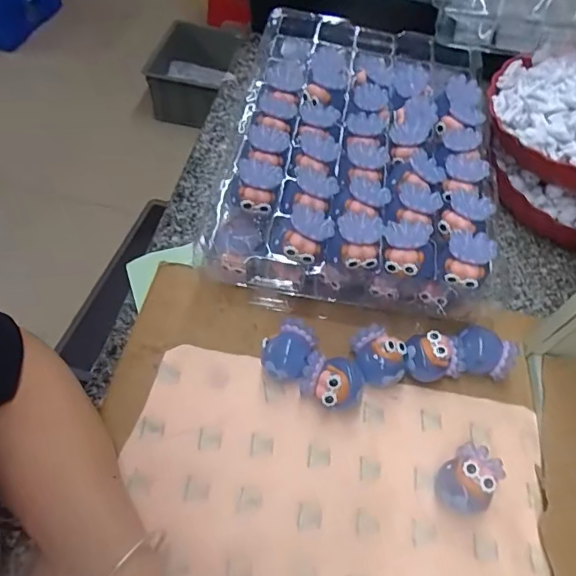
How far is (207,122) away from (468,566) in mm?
532

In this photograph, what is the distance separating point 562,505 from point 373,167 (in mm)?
319

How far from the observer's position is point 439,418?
383mm

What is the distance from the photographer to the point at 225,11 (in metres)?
2.119

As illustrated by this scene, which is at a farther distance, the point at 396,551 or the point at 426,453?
the point at 426,453

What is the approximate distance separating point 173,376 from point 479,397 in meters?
0.266

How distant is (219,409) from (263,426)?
0.126ft

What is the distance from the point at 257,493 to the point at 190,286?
19.3 cm

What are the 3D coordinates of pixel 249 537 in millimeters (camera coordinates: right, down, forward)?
(-28, 180, 324)

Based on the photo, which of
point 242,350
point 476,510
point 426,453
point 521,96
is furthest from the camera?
point 521,96

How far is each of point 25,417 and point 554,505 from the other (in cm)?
38.9

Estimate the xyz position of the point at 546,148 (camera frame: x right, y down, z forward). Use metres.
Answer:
(0.247, -0.132, 0.444)

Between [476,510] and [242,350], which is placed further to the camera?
[242,350]

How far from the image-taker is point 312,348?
385mm

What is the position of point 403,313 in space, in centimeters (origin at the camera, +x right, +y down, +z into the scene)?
(10.6, 2.4, 42.2)

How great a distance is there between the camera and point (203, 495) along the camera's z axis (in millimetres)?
337

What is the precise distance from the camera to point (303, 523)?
1.090 ft

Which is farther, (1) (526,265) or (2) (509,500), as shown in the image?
(1) (526,265)

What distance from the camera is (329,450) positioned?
365 mm

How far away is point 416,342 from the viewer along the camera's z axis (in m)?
0.389

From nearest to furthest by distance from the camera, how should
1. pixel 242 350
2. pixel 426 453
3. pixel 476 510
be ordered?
1. pixel 476 510
2. pixel 426 453
3. pixel 242 350

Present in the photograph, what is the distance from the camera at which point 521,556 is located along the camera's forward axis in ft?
1.061

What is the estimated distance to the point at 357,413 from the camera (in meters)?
0.384
